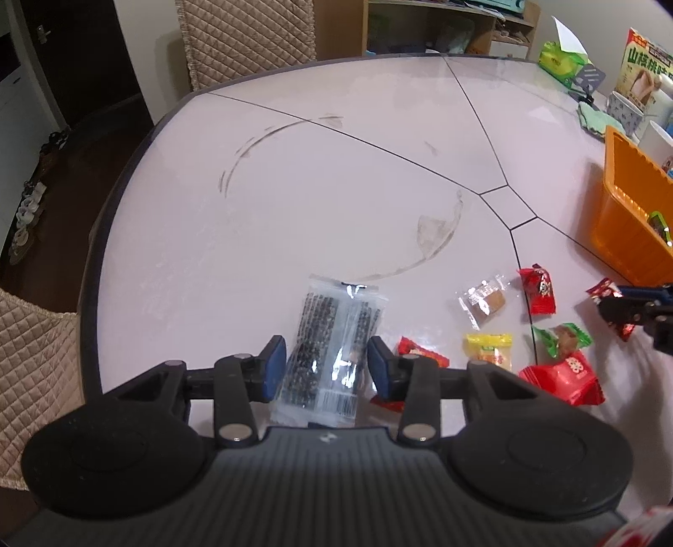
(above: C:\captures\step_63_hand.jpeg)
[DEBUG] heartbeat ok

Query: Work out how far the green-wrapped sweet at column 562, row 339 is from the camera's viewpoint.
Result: 6.3 inches
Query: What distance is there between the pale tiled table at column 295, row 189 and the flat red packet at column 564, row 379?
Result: 9.8 inches
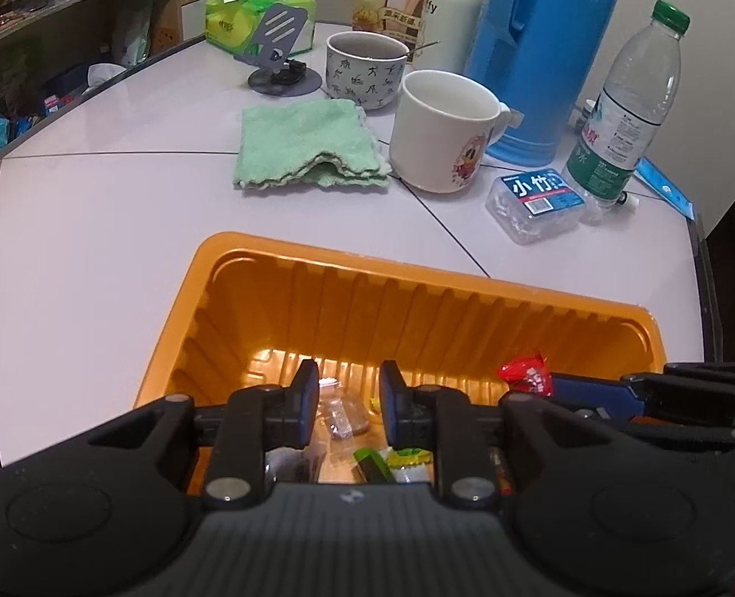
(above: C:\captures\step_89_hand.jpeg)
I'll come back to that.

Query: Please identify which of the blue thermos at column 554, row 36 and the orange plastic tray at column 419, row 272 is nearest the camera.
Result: the orange plastic tray
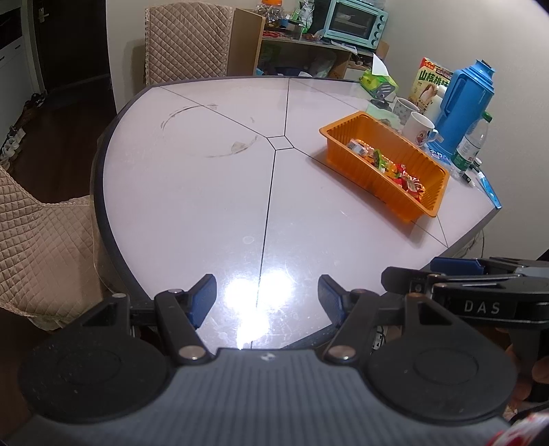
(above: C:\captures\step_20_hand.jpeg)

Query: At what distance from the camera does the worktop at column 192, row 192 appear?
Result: 16.1 inches
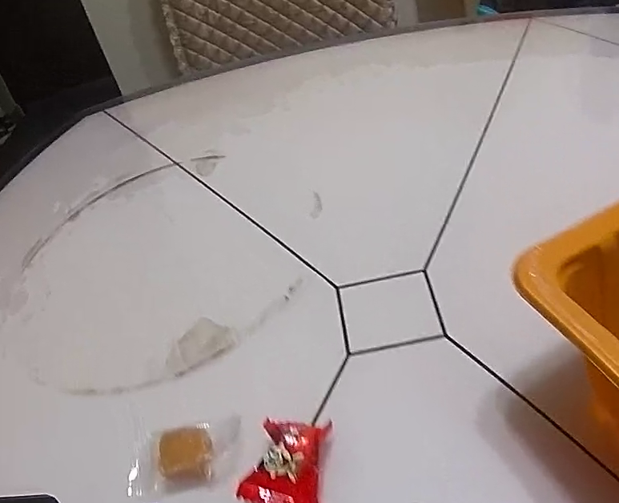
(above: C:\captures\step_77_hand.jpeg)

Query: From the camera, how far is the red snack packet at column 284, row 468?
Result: 8.2 inches
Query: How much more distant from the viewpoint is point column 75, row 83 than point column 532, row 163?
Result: 99.3 inches
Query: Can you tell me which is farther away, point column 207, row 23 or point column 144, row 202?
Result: point column 207, row 23
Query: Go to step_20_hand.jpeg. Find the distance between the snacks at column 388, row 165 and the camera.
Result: 21.4 inches
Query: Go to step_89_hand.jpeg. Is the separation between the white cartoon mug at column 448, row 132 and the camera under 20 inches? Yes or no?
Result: yes
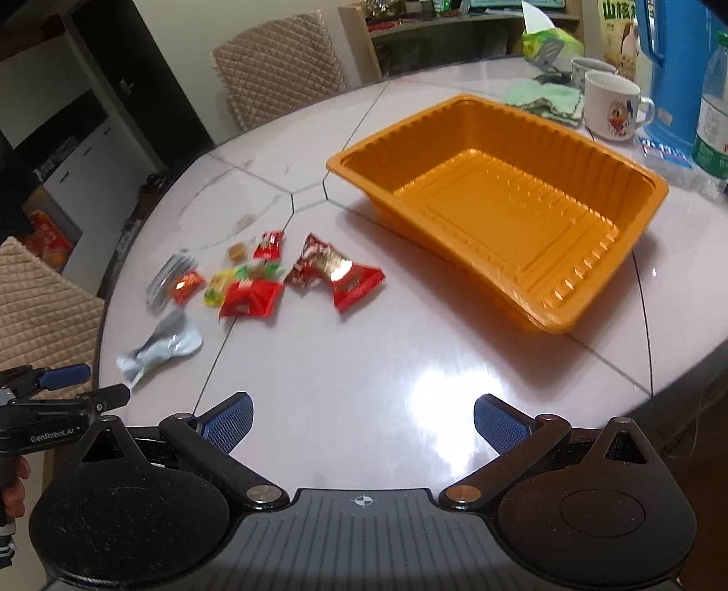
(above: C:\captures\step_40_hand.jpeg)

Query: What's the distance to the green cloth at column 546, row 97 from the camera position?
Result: 15.0 inches
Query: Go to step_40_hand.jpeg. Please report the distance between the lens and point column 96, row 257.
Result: 71.3 inches
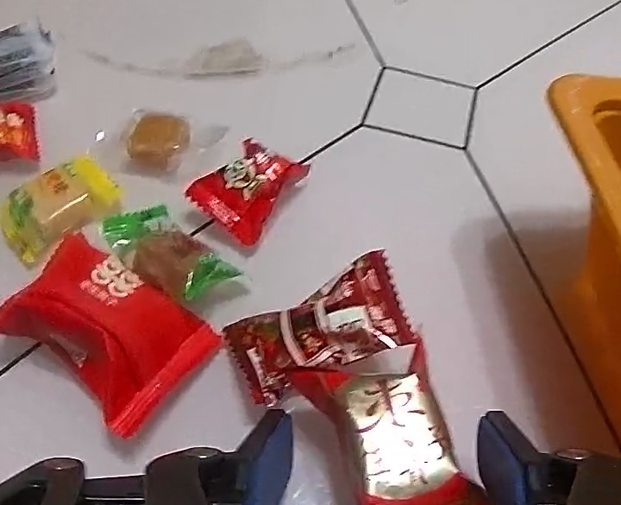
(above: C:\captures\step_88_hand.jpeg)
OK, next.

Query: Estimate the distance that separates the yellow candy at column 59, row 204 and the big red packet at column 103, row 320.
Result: 2.7 inches
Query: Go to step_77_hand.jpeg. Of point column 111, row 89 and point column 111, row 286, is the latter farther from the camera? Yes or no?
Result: no
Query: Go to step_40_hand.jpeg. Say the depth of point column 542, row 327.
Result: 6.8 inches
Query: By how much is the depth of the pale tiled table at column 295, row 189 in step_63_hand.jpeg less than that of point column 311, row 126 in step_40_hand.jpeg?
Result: 11.3 inches
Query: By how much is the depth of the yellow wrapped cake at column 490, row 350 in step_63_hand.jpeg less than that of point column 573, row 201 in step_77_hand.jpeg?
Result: 5.9 inches
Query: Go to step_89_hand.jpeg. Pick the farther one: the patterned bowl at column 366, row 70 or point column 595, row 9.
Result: the patterned bowl at column 366, row 70
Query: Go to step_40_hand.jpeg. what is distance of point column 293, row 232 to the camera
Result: 15.1 inches
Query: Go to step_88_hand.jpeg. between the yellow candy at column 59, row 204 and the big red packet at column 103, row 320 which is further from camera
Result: the yellow candy
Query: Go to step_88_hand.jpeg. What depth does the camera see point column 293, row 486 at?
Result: 6.9 inches
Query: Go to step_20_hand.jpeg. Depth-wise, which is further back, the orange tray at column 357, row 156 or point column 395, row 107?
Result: point column 395, row 107
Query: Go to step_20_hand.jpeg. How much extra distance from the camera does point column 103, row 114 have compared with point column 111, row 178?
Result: 52.4 inches
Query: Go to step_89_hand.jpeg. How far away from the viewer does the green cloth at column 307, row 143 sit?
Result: 12.9 inches
